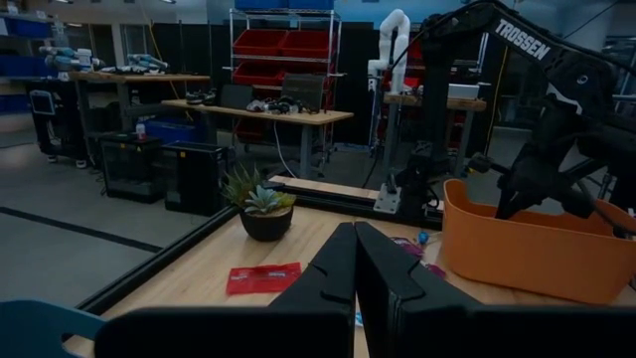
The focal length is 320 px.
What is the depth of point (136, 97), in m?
3.457
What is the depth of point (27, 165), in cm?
342.3
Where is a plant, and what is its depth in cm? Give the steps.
Pixel: (243, 182)
Opposite edges: (229, 200), (247, 172)
Span in pixels = √((247 - 229)² + (200 - 172)²) = 33 px
Physical span ≈ 6.2 cm
Distance from the camera = focal length · physical span / span in pixels = 320 · 6.2 / 33 = 60.1 cm
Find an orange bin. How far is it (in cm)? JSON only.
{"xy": [555, 255], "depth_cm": 45.2}
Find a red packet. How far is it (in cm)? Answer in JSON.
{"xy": [268, 278], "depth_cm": 48.5}
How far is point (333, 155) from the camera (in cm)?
414.7
